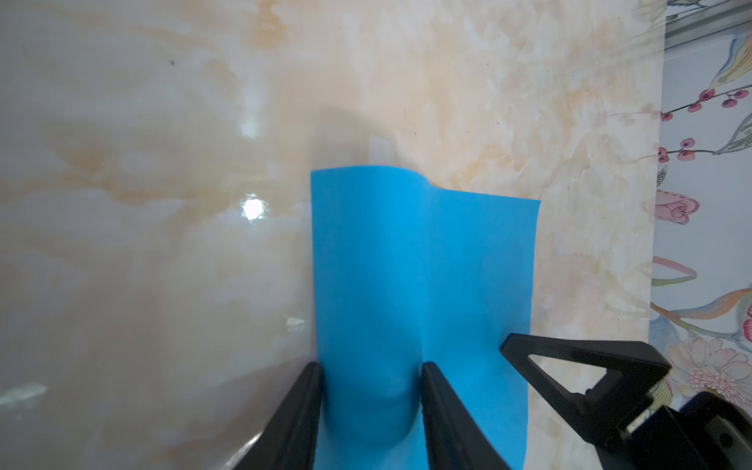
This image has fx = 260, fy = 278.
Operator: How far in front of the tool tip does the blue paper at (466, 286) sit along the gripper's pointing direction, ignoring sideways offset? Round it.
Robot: 0.05 m.
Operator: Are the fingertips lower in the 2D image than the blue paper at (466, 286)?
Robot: Yes.
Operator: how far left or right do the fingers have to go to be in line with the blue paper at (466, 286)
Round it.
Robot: Right by 0.05 m.
